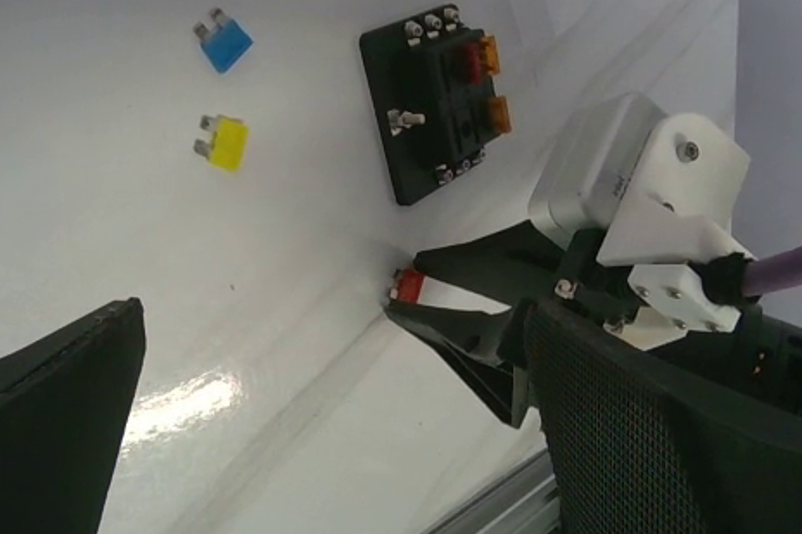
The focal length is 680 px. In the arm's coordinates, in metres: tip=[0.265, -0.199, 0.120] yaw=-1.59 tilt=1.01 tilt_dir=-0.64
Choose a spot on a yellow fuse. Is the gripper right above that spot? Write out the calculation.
Yellow fuse: at (223, 149)
Spot straight below the gripper: (91, 251)
Offset right in the image ≈ 0.053 m
Offset up in the image ≈ 0.034 m
Image right, in the arm's axes = (cos(yaw), sin(yaw)) = (cos(-1.59), sin(-1.59)) = (-0.019, -1.000)
Image up, in the arm's axes = (-sin(yaw), cos(yaw)) = (1.000, -0.019)
Move = offset right · image right + offset up · image up = 0.053 · (-0.019, -1.000) + 0.034 · (1.000, -0.019) = (0.033, -0.054) m
Target = tip + move = (0.265, -0.199) + (0.033, -0.054) = (0.298, -0.253) m
Distance to move = √(0.033² + (-0.054)²) = 0.063 m
Lined up (within 0.02 m)? 0.063 ≥ 0.02, so no
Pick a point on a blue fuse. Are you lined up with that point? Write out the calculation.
Blue fuse: at (223, 40)
Spot straight below the gripper: (91, 251)
Offset right in the image ≈ 0.055 m
Offset up in the image ≈ 0.076 m
Image right, in the arm's axes = (cos(yaw), sin(yaw)) = (cos(-1.59), sin(-1.59)) = (-0.019, -1.000)
Image up, in the arm's axes = (-sin(yaw), cos(yaw)) = (1.000, -0.019)
Move = offset right · image right + offset up · image up = 0.055 · (-0.019, -1.000) + 0.076 · (1.000, -0.019) = (0.075, -0.056) m
Target = tip + move = (0.265, -0.199) + (0.075, -0.056) = (0.340, -0.255) m
Distance to move = √(0.075² + (-0.056)²) = 0.094 m
Lined up (within 0.02 m)? 0.094 ≥ 0.02, so no
